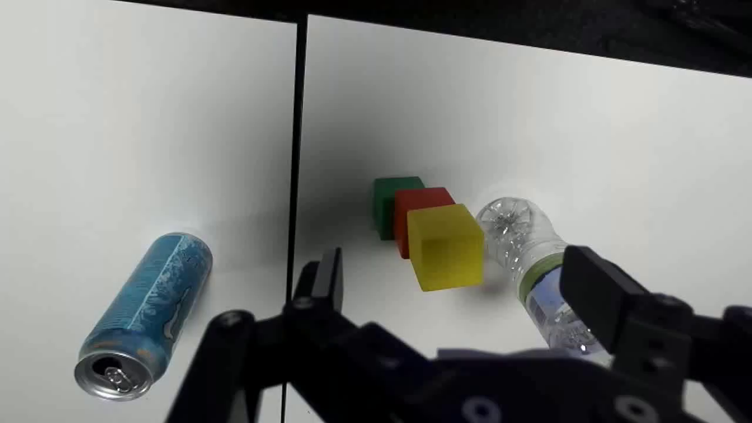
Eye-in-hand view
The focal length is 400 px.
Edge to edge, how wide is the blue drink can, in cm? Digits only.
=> 6
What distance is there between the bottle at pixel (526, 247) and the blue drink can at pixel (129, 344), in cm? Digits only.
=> 35
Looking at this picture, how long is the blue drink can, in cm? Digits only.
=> 17
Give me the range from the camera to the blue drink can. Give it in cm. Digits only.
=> 30
